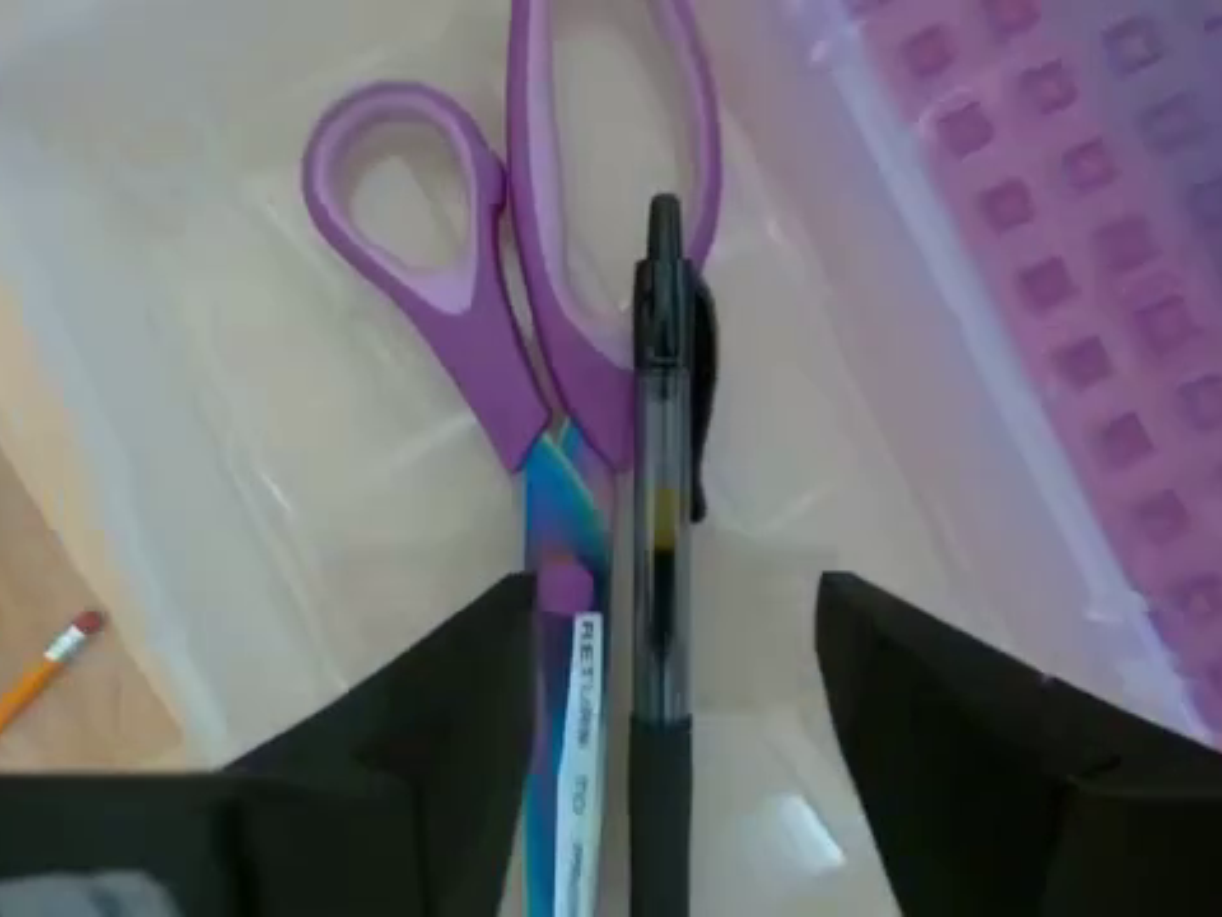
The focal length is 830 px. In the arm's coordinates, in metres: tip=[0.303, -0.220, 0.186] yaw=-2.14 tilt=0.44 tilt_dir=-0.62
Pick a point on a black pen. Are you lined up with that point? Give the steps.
Black pen: at (663, 434)
Spot straight below the gripper: (655, 588)
Error right in the image ≈ 0.001 m
Error up in the image ≈ 0.026 m
Image right, in the arm's axes = (cos(yaw), sin(yaw)) = (cos(-2.14), sin(-2.14)) = (-0.539, -0.842)
Image up, in the arm's axes = (-sin(yaw), cos(yaw)) = (0.842, -0.539)
Move = error right * image right + error up * image up = 0.001 * (-0.539, -0.842) + 0.026 * (0.842, -0.539) = (0.021, -0.015) m
Target = tip + move = (0.303, -0.220) + (0.021, -0.015) = (0.324, -0.235) m
Distance to move = sqrt(0.021^2 + (-0.015)^2) = 0.026 m
Lined up (within 0.02 m)? 0.026 >= 0.02, so no
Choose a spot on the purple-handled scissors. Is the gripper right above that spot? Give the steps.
Purple-handled scissors: at (543, 255)
Spot straight below the gripper: (655, 588)
Error right in the image ≈ -0.019 m
Error up in the image ≈ 0.056 m
Image right, in the arm's axes = (cos(yaw), sin(yaw)) = (cos(-2.14), sin(-2.14)) = (-0.539, -0.842)
Image up, in the arm's axes = (-sin(yaw), cos(yaw)) = (0.842, -0.539)
Move = error right * image right + error up * image up = -0.019 * (-0.539, -0.842) + 0.056 * (0.842, -0.539) = (0.057, -0.014) m
Target = tip + move = (0.303, -0.220) + (0.057, -0.014) = (0.360, -0.234) m
Distance to move = sqrt(0.057^2 + (-0.014)^2) = 0.059 m
Lined up (within 0.02 m)? 0.059 >= 0.02, so no
